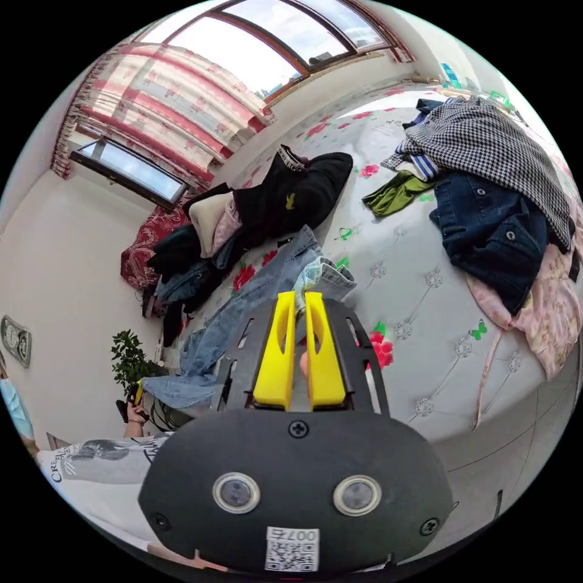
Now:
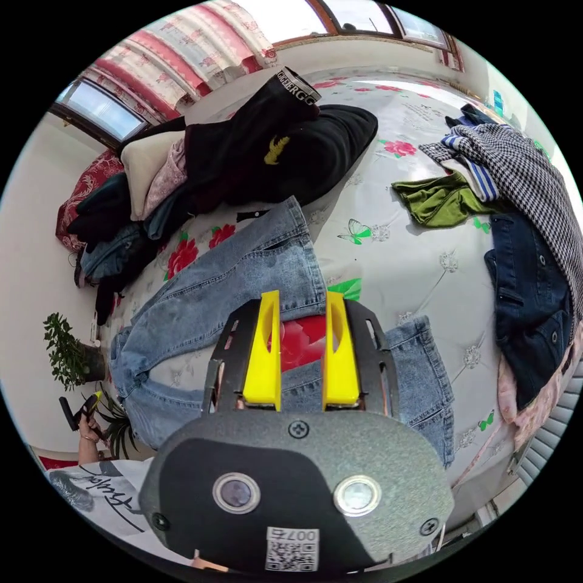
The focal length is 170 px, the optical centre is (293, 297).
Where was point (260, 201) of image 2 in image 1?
[289, 232]
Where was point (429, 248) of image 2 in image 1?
[387, 227]
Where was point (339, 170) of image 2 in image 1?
[328, 204]
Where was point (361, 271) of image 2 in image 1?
[348, 253]
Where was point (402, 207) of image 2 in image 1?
[369, 210]
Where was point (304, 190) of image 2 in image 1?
[312, 220]
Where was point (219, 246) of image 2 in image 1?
[268, 264]
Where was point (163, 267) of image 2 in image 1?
[229, 287]
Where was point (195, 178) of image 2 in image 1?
[247, 224]
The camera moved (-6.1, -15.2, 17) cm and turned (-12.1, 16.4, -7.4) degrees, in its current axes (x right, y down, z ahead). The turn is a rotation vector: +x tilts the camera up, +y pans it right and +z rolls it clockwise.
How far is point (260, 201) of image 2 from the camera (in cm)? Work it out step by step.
Same point in image 1: (289, 232)
Lens distortion: too large to triangulate
Depth by eye ≈ 34.7 cm
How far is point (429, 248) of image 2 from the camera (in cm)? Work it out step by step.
Same point in image 1: (387, 227)
Lens distortion: too large to triangulate
Depth by eye ≈ 20.9 cm
